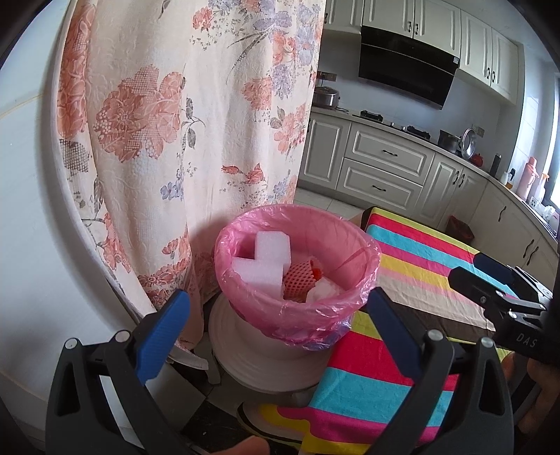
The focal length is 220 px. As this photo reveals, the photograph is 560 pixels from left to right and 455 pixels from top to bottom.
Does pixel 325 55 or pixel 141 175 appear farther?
pixel 325 55

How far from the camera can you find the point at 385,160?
5.091 ft

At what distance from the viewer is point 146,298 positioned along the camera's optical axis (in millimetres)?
219

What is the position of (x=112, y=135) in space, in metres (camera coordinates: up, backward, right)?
(0.087, -0.140, -0.152)

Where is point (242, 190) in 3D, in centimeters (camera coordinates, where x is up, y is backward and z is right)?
(7.7, -40.9, -6.9)

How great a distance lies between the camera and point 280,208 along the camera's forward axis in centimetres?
41.1

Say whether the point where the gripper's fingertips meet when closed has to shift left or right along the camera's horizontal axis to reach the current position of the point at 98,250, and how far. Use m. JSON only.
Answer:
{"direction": "left", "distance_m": 0.158}

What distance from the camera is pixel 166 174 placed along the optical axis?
0.200 meters

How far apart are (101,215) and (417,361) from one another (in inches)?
9.21

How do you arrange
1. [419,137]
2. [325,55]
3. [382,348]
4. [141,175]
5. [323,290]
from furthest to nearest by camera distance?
[325,55] > [419,137] > [323,290] > [382,348] > [141,175]

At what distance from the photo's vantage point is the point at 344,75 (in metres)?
1.723

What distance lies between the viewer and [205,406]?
0.566 metres

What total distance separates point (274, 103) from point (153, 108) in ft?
1.059

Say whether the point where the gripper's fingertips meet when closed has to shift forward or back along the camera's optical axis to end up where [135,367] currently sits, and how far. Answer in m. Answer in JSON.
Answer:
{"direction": "back", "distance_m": 0.075}

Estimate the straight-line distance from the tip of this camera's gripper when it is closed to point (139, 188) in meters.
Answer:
0.166

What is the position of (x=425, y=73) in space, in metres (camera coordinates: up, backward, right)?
(1.403, -1.194, 1.318)

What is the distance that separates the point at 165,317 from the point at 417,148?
186.8cm

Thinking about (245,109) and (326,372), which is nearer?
(326,372)

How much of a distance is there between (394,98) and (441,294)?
6.828 ft

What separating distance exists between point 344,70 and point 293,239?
2162 mm

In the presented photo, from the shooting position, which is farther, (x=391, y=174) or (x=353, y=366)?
(x=391, y=174)

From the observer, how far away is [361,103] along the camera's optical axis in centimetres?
180.3

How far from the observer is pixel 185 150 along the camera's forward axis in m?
0.270

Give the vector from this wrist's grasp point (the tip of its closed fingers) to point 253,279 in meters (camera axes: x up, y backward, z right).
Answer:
(-0.038, -0.187, -0.038)

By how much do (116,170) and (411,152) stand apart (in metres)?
1.843

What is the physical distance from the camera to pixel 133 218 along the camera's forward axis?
0.190 metres

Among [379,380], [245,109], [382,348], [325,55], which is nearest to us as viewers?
[379,380]
